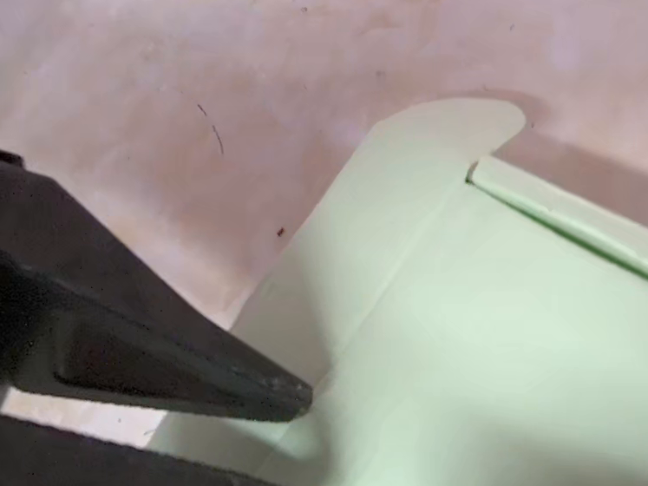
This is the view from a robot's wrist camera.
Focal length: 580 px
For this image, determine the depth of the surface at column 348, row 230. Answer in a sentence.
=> The depth is 6.5 inches.
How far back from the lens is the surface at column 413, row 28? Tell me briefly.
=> Maybe 9.9 inches.
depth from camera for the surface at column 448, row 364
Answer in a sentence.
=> That's 5.3 inches.
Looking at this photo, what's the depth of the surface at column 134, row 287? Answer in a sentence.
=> The camera is 5.0 inches from the surface at column 134, row 287.
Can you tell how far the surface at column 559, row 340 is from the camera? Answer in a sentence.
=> The camera is 4.8 inches from the surface at column 559, row 340.
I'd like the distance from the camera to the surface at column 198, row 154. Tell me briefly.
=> 12.0 inches.
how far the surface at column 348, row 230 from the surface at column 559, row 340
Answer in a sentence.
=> That's roughly 2.6 inches.
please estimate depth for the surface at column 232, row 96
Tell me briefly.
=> Maybe 12.1 inches.
